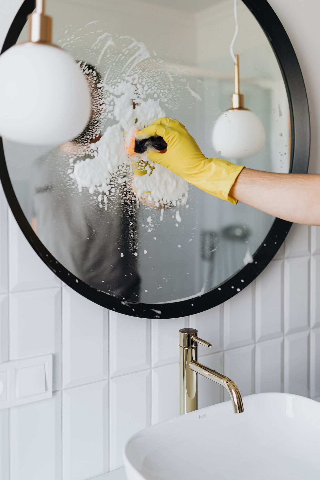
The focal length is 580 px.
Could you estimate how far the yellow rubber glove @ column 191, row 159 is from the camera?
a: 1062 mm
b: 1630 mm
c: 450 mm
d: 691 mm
a: 1062 mm
